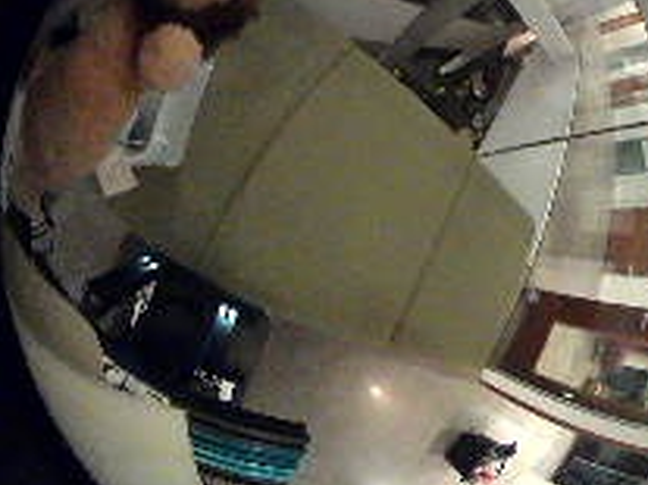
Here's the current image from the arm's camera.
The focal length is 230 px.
How much distance separates the camera from point (x=543, y=292)? A rough figure will do. Reply in plain English.
The camera sees point (x=543, y=292) at a depth of 137 cm.
How much distance separates the camera from point (x=270, y=148)? A rough figure will do. Reply in plain English.
The camera sees point (x=270, y=148) at a depth of 56 cm.
How much distance separates the camera from point (x=602, y=183)? A rough figure will do. Reply in plain English.
The camera sees point (x=602, y=183) at a depth of 107 cm.
How much distance separates the camera from point (x=615, y=176)? A rough figure will do. Reply in plain English.
The camera sees point (x=615, y=176) at a depth of 95 cm.
How much distance separates the camera from point (x=580, y=54)? A rough figure will do. Reply in plain English.
The camera sees point (x=580, y=54) at a depth of 158 cm.
How much distance separates the camera from point (x=345, y=42)? A rough figure will do. Reply in plain English.
The camera sees point (x=345, y=42) at a depth of 55 cm.
